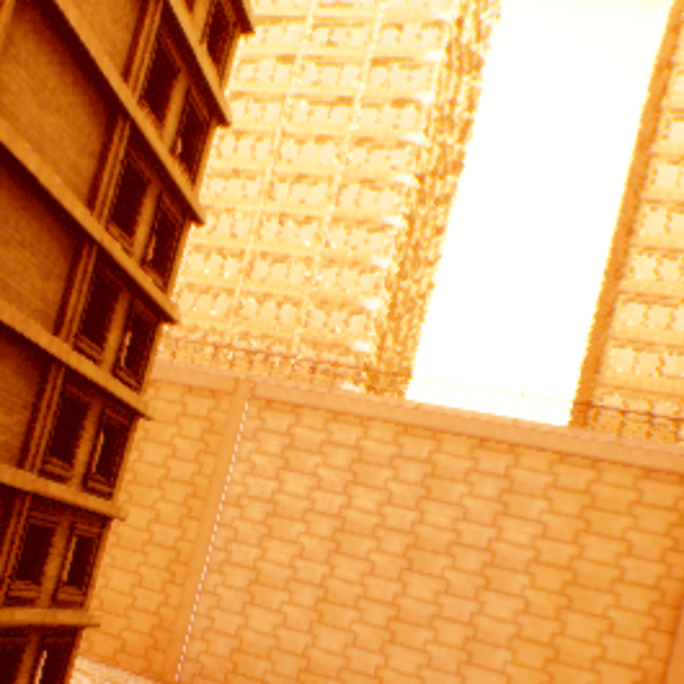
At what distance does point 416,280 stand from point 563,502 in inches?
1343

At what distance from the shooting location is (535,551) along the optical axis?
43957 millimetres

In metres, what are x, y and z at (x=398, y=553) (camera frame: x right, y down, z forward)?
(2.93, 11.63, 44.84)

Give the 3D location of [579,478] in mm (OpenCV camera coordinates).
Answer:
(11804, 7423, 44936)

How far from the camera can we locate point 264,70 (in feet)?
221

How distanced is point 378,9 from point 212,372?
31.6 metres

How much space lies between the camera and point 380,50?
6607 cm

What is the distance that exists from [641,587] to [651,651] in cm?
316

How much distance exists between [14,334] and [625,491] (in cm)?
3563

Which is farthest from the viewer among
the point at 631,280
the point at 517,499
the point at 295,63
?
the point at 295,63

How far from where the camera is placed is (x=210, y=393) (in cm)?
4952

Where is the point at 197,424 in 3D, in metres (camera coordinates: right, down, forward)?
(-8.81, 5.04, 48.99)

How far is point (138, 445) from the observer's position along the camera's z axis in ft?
161

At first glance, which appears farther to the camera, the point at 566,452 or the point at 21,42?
the point at 566,452

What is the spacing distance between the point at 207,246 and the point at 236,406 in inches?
725

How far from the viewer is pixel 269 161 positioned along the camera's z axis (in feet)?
211

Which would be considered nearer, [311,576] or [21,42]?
[21,42]

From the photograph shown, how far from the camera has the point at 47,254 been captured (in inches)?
705

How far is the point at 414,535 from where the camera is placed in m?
45.0

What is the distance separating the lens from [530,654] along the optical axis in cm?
4226

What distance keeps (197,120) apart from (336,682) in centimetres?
3082

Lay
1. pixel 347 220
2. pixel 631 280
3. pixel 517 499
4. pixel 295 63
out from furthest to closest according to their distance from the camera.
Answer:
pixel 295 63, pixel 347 220, pixel 631 280, pixel 517 499

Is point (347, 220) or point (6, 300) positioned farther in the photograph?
point (347, 220)
